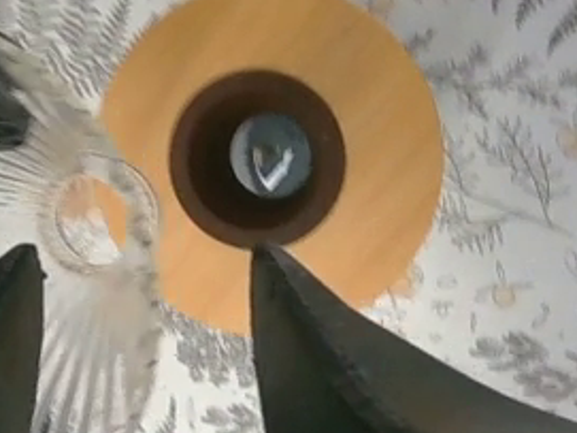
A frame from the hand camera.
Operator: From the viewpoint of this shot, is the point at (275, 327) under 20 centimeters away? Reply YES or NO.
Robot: YES.
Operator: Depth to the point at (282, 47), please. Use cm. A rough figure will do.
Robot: 28 centimeters.
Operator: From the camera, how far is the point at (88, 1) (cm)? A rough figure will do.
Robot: 44 centimeters.
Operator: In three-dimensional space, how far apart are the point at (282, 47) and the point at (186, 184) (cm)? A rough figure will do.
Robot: 6 centimeters.
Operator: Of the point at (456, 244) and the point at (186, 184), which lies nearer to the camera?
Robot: The point at (186, 184).
